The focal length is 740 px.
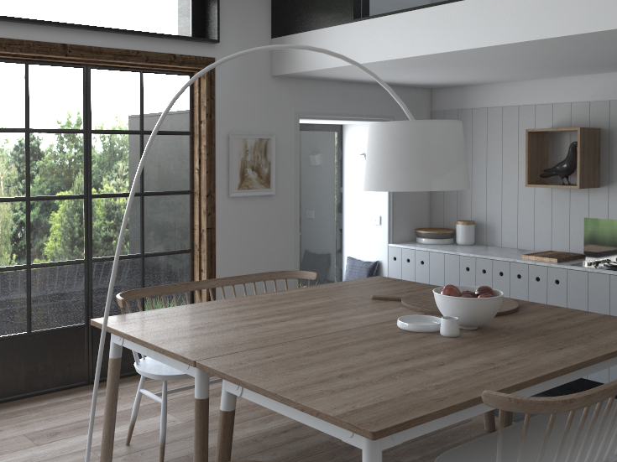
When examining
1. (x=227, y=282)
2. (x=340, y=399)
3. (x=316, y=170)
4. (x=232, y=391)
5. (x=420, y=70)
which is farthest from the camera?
(x=316, y=170)

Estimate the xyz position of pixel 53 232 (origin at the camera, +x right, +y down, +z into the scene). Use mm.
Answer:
(-1652, 13, 4724)

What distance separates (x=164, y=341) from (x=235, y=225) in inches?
94.5

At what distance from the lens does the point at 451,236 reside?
6622 mm

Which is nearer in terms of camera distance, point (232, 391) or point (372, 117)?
point (232, 391)

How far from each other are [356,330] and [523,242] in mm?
3308

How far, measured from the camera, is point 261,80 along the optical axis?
5.57m

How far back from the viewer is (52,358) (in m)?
4.80

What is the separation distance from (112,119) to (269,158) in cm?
128

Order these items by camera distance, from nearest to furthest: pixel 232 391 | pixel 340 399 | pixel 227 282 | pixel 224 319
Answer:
pixel 340 399 → pixel 232 391 → pixel 224 319 → pixel 227 282

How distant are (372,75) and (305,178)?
141 inches

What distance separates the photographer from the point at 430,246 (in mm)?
6513

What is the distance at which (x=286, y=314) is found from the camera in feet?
12.2

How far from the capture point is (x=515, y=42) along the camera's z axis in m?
4.06

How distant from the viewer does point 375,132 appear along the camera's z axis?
10.2ft

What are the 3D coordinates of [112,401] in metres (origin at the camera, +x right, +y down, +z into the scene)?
(-0.94, 0.82, 3.59)

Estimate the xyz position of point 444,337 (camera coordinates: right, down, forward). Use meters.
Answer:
(0.59, 0.46, 3.31)

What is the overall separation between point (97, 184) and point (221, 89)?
1.15 meters

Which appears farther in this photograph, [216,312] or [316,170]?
[316,170]

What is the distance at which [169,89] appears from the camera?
5.21 metres

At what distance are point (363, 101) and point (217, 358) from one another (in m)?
3.83

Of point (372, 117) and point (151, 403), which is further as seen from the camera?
point (372, 117)

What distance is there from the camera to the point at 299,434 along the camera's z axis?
13.8 ft
